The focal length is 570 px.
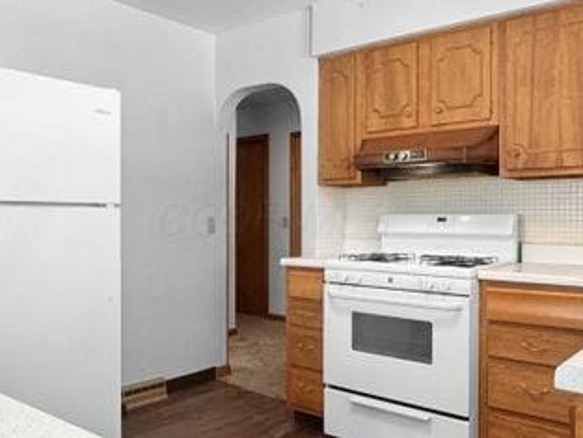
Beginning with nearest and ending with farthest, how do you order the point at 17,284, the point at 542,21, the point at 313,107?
the point at 17,284
the point at 542,21
the point at 313,107

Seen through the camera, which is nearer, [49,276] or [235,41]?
[49,276]

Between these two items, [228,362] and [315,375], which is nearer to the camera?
[315,375]

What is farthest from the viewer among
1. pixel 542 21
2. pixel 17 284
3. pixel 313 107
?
pixel 313 107

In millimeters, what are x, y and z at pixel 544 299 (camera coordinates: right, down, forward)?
(986, 311, 2281)

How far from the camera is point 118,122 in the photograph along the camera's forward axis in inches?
90.6

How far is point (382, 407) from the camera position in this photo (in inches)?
102

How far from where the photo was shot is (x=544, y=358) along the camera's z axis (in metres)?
2.28

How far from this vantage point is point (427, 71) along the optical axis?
2.95 metres

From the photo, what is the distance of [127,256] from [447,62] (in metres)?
2.04

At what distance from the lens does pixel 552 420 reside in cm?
225

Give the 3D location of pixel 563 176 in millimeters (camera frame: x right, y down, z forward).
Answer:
(1222, -195, 2632)

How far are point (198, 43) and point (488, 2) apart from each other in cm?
188

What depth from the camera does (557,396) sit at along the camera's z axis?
2.24 m

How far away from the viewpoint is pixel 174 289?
11.7ft

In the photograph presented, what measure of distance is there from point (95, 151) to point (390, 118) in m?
1.57

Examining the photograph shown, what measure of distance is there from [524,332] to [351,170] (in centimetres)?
129

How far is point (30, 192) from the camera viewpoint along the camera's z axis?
201 centimetres

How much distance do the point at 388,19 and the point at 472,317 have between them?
1.58 m

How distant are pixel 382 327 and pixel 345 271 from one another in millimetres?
315

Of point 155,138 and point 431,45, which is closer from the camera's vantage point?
point 431,45

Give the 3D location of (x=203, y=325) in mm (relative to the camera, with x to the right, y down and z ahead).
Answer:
(-580, 693, 3741)

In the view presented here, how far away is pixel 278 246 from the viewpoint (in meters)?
6.07
